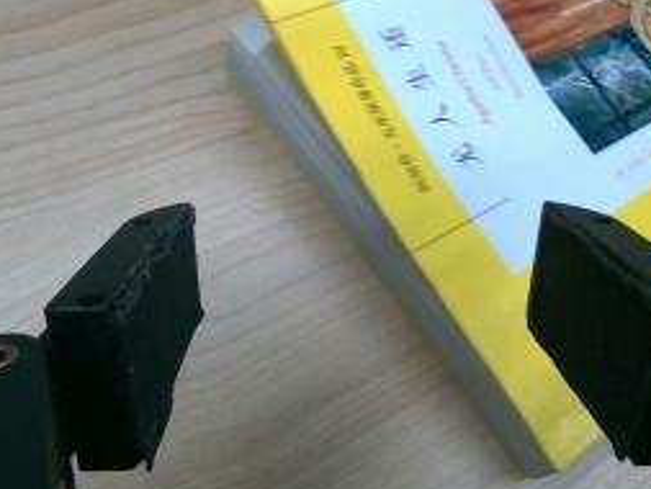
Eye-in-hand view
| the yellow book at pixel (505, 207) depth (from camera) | 14.3 centimetres |
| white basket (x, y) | Can't see any white basket |
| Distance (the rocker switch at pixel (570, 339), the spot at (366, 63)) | Rocker switch not found |
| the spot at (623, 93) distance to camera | 16.8 centimetres |
